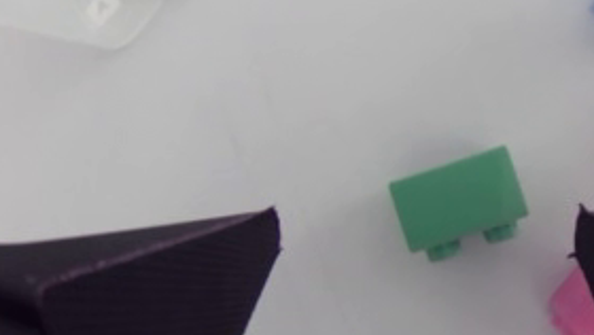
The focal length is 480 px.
<question>which is nearer, the green brick @ (459, 200) or the point at (334, 79)
Reply in plain English.</question>
<answer>The green brick @ (459, 200), by the look of it.</answer>
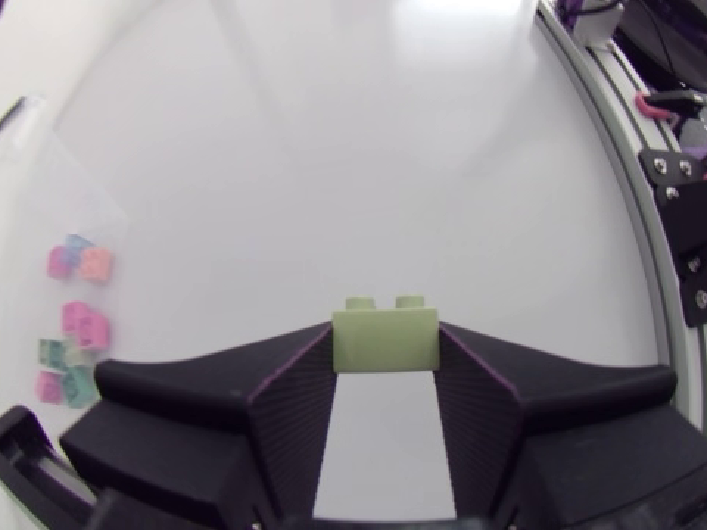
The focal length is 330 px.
<question>which is nearer, the point at (567, 117) or the point at (307, 339)
Reply in plain English.</question>
<answer>The point at (307, 339), by the look of it.</answer>
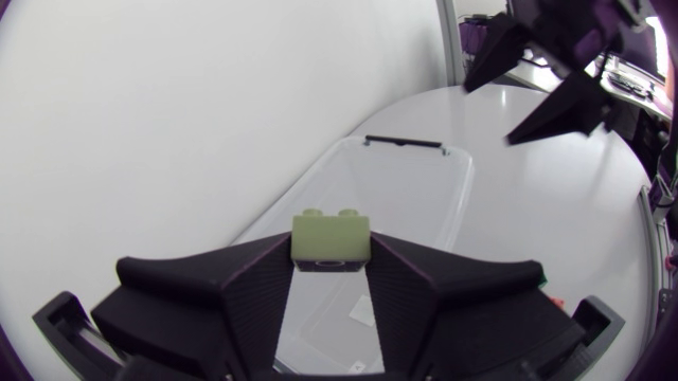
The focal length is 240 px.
<question>which is nearer, the lime brick @ (333, 235) or the point at (148, 78)
Reply in plain English.</question>
<answer>The lime brick @ (333, 235), by the look of it.</answer>
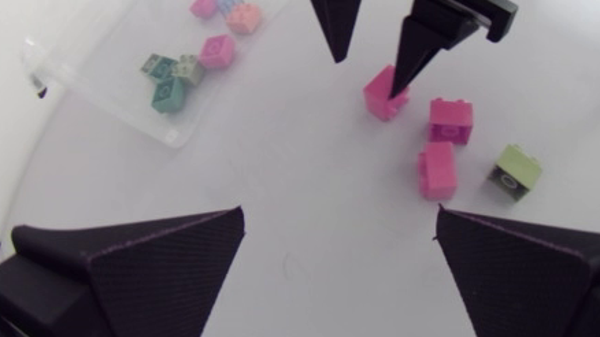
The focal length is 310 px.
<question>which is nearer, the point at (441, 59) or the point at (193, 311)
Reply in plain English.</question>
<answer>The point at (193, 311), by the look of it.</answer>
